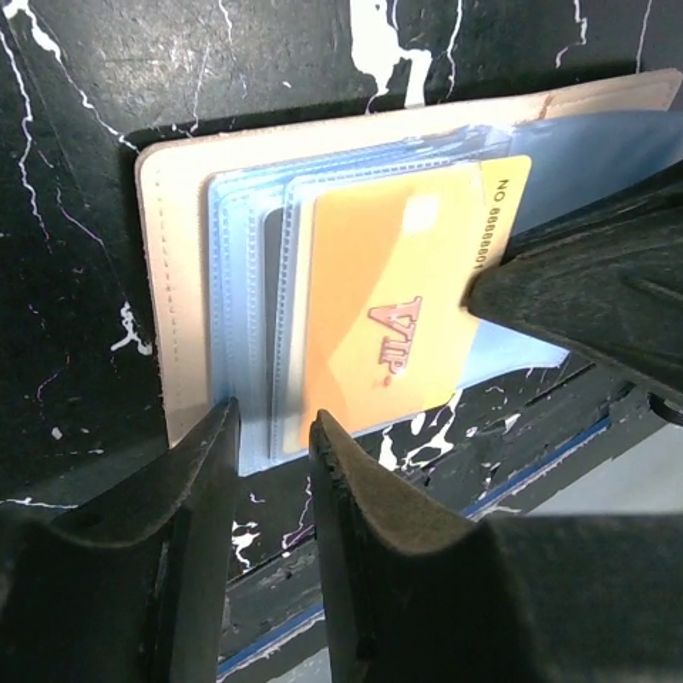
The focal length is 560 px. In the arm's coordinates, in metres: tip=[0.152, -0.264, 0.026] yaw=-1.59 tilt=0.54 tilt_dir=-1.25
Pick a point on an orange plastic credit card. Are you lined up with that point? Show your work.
Orange plastic credit card: pixel (400, 245)
Going straight down, the gripper lands at: (267, 409)
Error right in the image ≈ 0.032 m
Error up in the image ≈ 0.045 m
Image right, in the arm's axes = (cos(yaw), sin(yaw)) = (cos(-1.59), sin(-1.59)) = (-0.019, -1.000)
Image up, in the arm's axes = (-sin(yaw), cos(yaw)) = (1.000, -0.019)
Move = error right × image right + error up × image up = 0.032 × (-0.019, -1.000) + 0.045 × (1.000, -0.019) = (0.044, -0.033) m
Goal = tip + move = (0.152, -0.264) + (0.044, -0.033) = (0.196, -0.297) m
Length of the move = √(0.044² + (-0.033)²) = 0.055 m
Lined up (within 0.02 m)? 0.055 ≥ 0.02, so no
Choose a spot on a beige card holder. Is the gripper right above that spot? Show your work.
Beige card holder: pixel (172, 170)
Going straight down, the gripper lands at: (267, 409)
Error right in the image ≈ -0.016 m
Error up in the image ≈ 0.069 m
Image right, in the arm's axes = (cos(yaw), sin(yaw)) = (cos(-1.59), sin(-1.59)) = (-0.019, -1.000)
Image up, in the arm's axes = (-sin(yaw), cos(yaw)) = (1.000, -0.019)
Move = error right × image right + error up × image up = -0.016 × (-0.019, -1.000) + 0.069 × (1.000, -0.019) = (0.069, 0.015) m
Goal = tip + move = (0.152, -0.264) + (0.069, 0.015) = (0.221, -0.249) m
Length of the move = √(0.069² + 0.015²) = 0.071 m
Lined up (within 0.02 m)? 0.071 ≥ 0.02, so no
